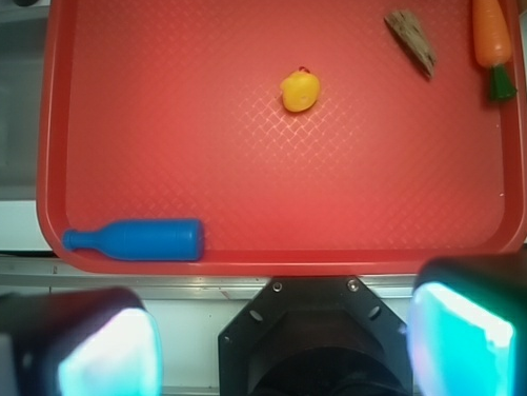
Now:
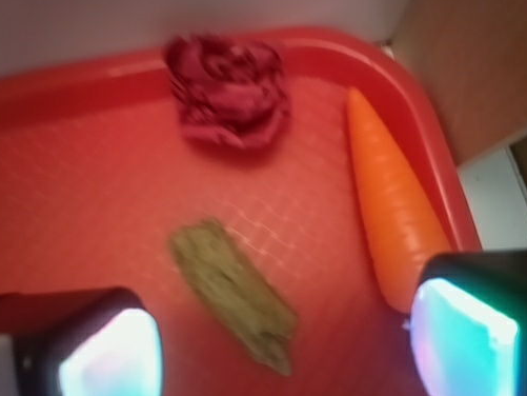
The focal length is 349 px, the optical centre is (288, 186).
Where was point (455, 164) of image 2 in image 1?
[519, 13]
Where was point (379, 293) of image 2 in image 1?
[471, 61]
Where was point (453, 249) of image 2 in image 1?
[510, 44]
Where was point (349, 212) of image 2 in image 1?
[465, 25]
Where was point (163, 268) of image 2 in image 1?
[381, 27]
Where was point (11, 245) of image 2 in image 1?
[311, 3]
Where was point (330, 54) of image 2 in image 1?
out of view
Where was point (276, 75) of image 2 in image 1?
out of view
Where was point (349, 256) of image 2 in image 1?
[461, 43]
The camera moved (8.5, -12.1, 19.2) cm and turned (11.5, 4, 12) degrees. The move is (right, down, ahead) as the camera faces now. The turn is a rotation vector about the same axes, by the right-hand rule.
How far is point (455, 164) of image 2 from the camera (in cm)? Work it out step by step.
In image 1: (519, 13)
Lens distortion: too large to triangulate
Depth ≈ 14.3 cm
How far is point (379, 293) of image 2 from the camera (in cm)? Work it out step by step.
In image 1: (471, 61)
Lens distortion: too large to triangulate
Depth ≈ 13.9 cm
